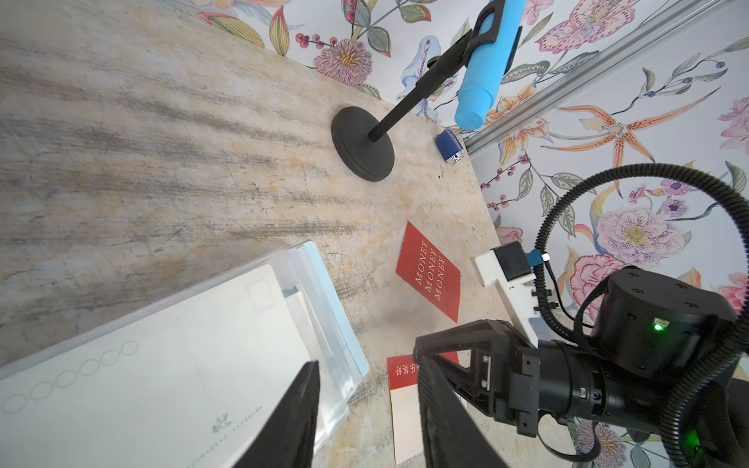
Were both items moved onto the same ray from the camera without changing their distances, which would be the occluded one, the red-and-white card at <425, 268> or the blue cylinder at <477, 94>? Return JSON.
Answer:
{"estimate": "the red-and-white card"}
If a photographer sorted just the red-and-white card at <425, 268> and the blue cylinder at <477, 94> into near and far layers, would the red-and-white card at <425, 268> go in the background or the foreground? Return JSON.
Answer:
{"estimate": "the background"}
